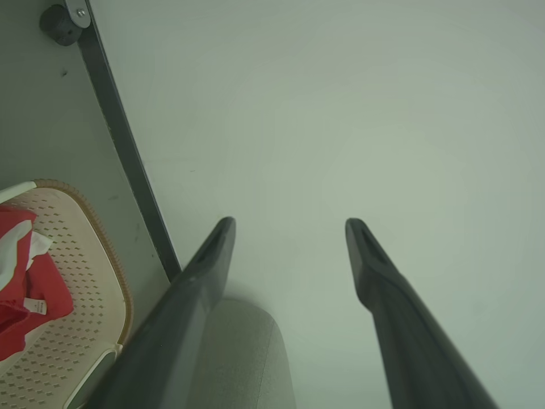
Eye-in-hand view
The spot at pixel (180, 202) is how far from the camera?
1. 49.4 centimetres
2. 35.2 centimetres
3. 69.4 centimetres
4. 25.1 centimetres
3

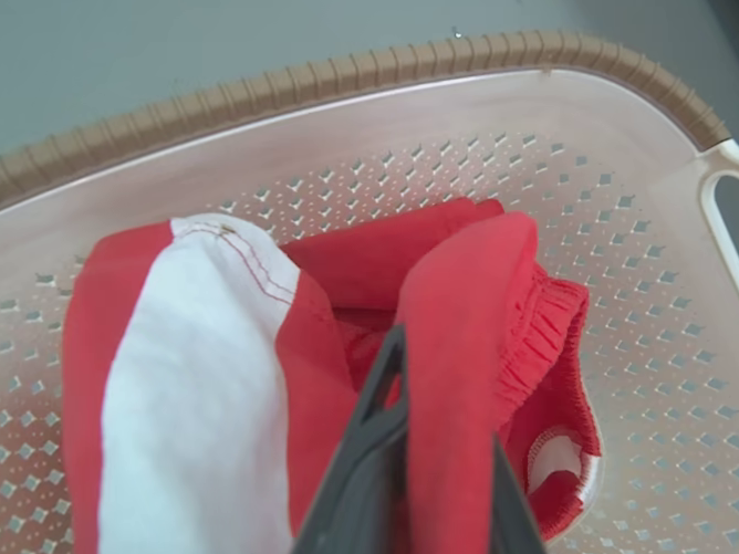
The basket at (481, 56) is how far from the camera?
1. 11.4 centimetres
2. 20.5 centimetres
2

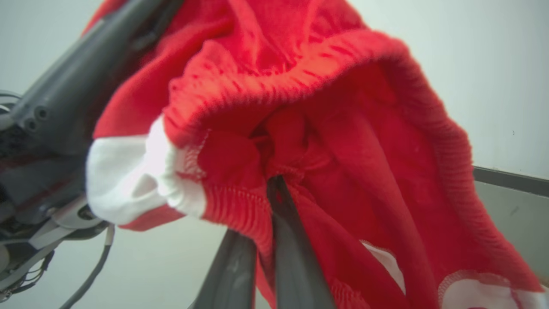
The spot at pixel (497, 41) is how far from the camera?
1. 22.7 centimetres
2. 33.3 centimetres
2

